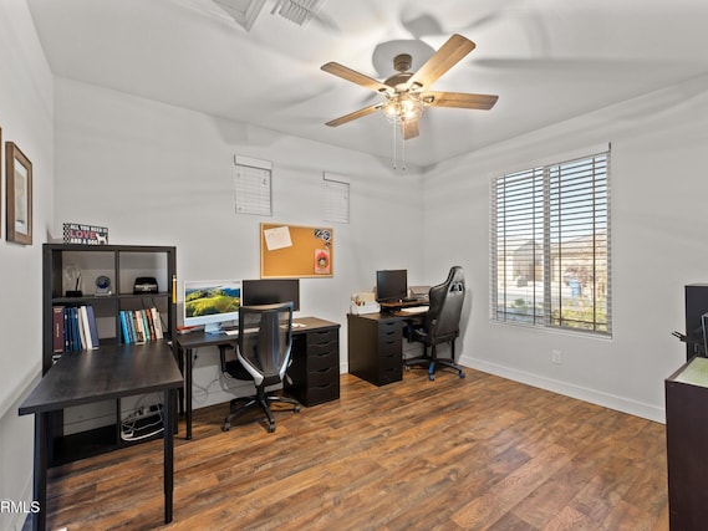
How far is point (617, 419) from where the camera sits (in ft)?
9.34

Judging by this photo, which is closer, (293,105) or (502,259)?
(293,105)

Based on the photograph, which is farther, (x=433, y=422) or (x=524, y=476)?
(x=433, y=422)

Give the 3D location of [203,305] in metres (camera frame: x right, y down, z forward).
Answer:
(-1.28, 0.34, 2.90)

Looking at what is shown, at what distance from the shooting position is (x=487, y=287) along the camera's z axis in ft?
13.3

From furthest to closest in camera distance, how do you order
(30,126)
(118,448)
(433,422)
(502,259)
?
(502,259) → (433,422) → (118,448) → (30,126)

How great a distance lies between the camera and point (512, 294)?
3891 millimetres

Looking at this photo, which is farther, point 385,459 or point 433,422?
point 433,422

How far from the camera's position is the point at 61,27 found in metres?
1.96

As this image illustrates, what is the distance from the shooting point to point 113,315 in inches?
103

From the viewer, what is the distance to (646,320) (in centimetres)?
289

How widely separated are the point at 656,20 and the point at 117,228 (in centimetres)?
382

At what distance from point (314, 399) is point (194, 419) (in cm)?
101

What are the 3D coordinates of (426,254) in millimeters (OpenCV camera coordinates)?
(1004, -157, 4819)

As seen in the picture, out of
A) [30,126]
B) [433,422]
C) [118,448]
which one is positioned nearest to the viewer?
[30,126]

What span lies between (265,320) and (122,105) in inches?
81.6

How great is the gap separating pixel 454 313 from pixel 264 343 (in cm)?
228

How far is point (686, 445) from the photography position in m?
1.46

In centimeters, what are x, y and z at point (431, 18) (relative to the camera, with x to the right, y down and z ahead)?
(43, -138, 192)

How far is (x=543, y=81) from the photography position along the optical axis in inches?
102

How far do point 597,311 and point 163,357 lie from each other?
142 inches

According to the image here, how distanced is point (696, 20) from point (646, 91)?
0.94m

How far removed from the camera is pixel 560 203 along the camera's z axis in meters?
3.45
